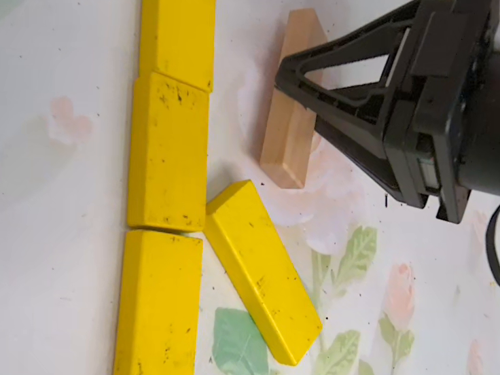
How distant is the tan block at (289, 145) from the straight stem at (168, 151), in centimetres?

7.1 cm.

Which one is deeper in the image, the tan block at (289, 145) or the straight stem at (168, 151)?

The tan block.

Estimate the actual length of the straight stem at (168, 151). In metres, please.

0.058 m.

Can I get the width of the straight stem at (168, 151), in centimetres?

3.1 cm.

